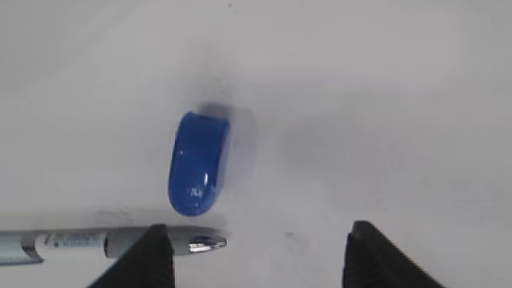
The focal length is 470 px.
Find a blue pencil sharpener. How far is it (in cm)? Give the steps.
Position in the image: (199, 148)
Endpoints: (189, 215), (206, 116)
Apparent size = √((206 − 189)² + (215 − 116)²) = 100 px
Real size ≈ 4.0 cm
Depth = focal length × real size ÷ apparent size = 470 × 4.0 ÷ 100 = 18.8 cm
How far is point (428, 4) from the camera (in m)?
0.197
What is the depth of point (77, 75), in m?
0.212
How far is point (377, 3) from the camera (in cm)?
19.8
